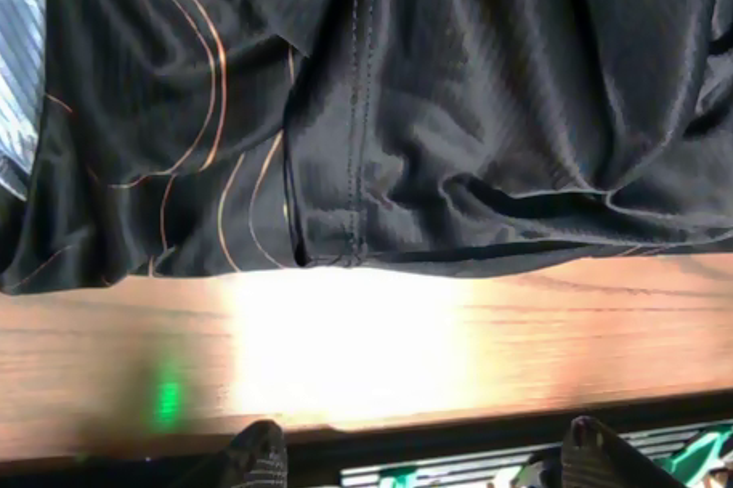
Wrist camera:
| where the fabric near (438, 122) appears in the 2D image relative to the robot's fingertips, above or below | above |
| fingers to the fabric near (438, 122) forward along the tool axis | 7.3cm |
